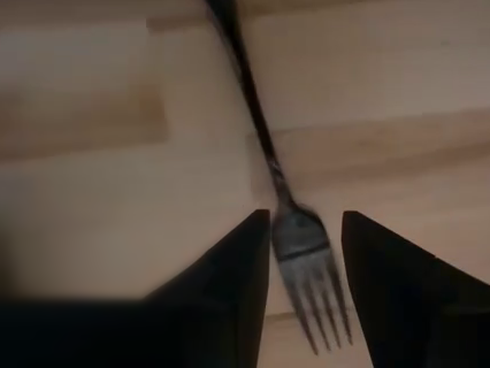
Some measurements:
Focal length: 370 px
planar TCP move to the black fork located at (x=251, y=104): Left 2.1 cm, up 2.7 cm
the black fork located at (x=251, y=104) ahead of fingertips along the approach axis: 5.1 cm
